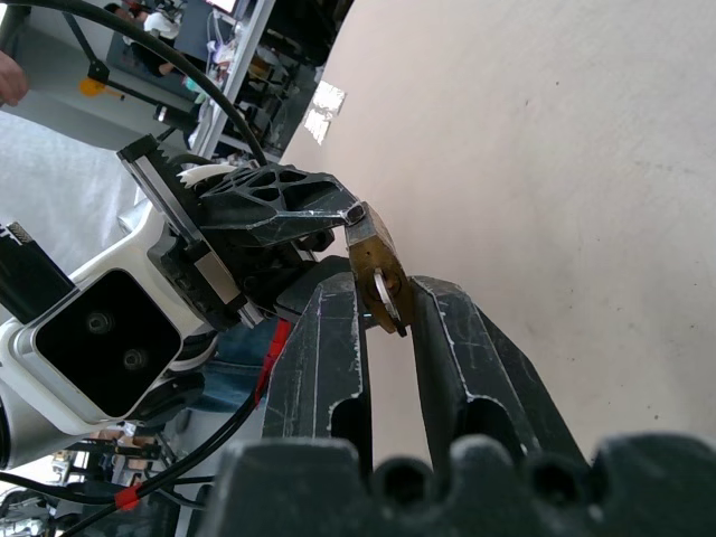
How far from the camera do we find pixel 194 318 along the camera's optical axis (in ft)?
0.565

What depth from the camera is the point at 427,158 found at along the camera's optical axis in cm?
28.8

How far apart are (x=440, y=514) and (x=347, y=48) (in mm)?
538

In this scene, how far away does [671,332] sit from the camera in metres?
0.138

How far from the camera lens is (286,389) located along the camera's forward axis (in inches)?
2.55

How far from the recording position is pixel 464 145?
0.258 m

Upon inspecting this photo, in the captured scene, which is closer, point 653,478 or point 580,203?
point 653,478

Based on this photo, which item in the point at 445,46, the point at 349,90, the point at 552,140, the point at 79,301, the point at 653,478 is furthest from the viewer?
the point at 349,90

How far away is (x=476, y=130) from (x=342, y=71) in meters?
0.290

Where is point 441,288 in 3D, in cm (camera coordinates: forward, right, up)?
(9.0, 1.8, -0.4)

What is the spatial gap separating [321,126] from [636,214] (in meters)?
0.387

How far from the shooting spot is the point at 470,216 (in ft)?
0.771

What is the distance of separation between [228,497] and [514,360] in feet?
0.151

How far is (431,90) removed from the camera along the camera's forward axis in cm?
31.3

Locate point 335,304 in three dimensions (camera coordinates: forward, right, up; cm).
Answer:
(8.0, -0.3, -0.6)

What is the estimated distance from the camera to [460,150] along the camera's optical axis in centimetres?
26.1

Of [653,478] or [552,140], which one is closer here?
[653,478]

